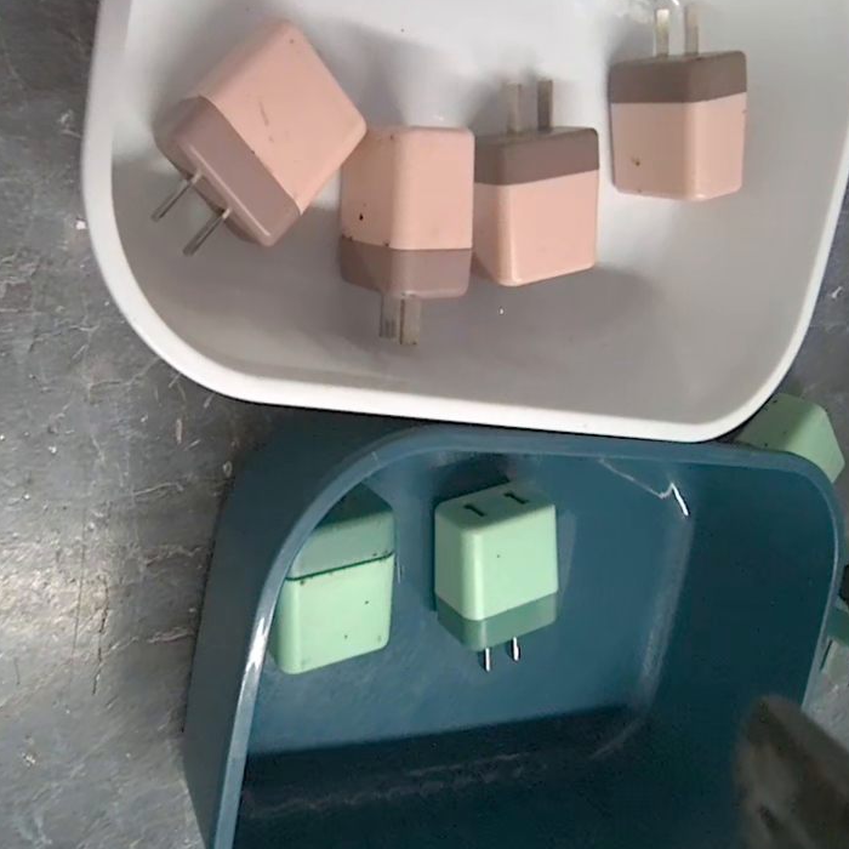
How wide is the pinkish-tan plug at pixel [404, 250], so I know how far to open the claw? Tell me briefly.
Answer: The pinkish-tan plug at pixel [404, 250]: about 4.0cm.
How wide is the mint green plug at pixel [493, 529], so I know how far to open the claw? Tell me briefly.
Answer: The mint green plug at pixel [493, 529]: about 4.8cm.
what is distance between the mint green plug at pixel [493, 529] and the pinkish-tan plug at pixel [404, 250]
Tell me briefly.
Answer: 10.8cm
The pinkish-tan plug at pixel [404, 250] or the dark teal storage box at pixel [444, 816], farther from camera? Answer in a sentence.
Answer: The dark teal storage box is deeper.
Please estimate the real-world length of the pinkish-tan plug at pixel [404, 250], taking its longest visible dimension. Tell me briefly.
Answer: Somewhere around 6.2cm.
